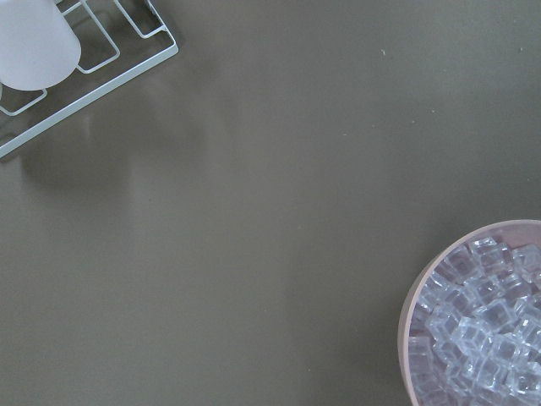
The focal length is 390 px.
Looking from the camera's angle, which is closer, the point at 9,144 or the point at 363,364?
the point at 363,364

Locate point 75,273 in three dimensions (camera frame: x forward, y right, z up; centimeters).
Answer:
(38.7, -19.2, -6.7)

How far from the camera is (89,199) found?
40.1cm

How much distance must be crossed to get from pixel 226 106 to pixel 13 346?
1.034 feet

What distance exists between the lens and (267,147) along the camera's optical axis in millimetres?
412

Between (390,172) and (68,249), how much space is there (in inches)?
13.21

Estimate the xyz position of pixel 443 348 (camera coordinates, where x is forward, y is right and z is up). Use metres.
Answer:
(0.322, 0.141, -0.117)

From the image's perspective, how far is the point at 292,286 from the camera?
38.7 centimetres

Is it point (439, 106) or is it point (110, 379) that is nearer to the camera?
point (110, 379)

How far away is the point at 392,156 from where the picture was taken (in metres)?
0.411

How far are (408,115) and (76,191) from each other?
35.6cm

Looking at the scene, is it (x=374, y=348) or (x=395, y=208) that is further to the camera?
(x=395, y=208)

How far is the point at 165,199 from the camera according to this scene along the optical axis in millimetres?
402

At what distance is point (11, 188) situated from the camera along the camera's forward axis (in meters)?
0.402

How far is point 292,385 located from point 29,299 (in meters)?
0.267

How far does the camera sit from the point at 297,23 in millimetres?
438

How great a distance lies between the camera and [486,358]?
314 millimetres

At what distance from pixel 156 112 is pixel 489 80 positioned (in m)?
0.361

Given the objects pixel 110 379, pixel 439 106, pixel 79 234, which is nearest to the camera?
pixel 110 379

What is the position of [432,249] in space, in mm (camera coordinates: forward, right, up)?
(394, 162, -44)

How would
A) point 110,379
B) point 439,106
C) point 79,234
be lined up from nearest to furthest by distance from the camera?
point 110,379, point 79,234, point 439,106

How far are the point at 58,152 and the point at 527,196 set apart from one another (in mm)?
488

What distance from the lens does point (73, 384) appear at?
36.8cm
